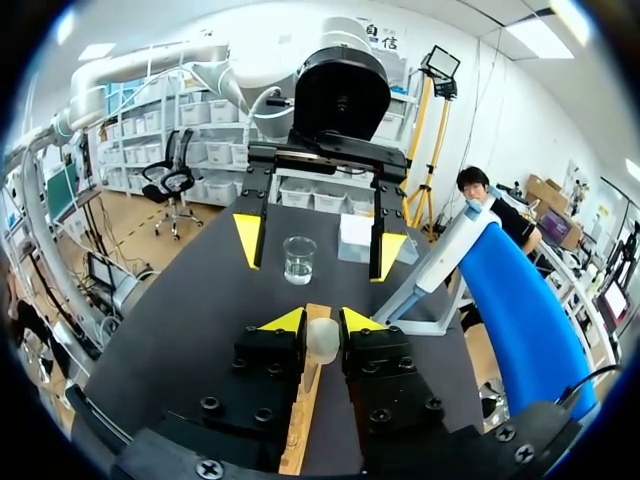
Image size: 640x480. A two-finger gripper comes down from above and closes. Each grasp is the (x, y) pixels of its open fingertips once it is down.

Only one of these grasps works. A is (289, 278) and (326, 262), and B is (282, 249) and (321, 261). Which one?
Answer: B

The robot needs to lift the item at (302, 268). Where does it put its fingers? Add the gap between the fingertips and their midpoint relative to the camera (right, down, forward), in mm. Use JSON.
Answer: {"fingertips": [[278, 257], [319, 260]], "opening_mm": 84, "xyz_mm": [-52, 52, 427]}

